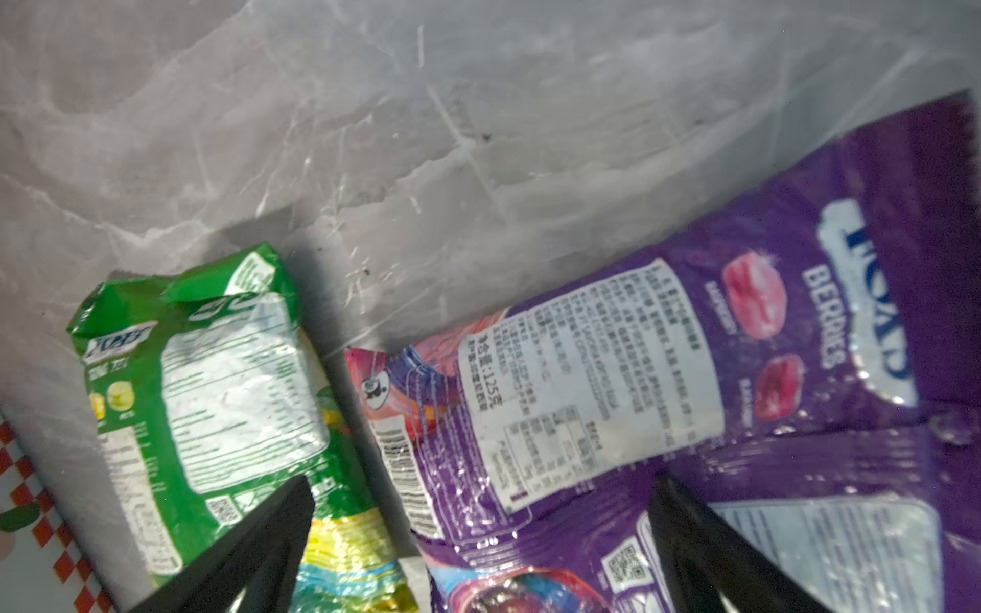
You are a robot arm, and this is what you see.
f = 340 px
With the purple packet at pixel (611,372) as the reference, is the green-white packet at pixel (212,382) to its left or right in the image?
Left
Is 20 millimeters of forward travel enough to carry the fingertips beyond the point where they line up with the green-white packet at pixel (212,382)?
No
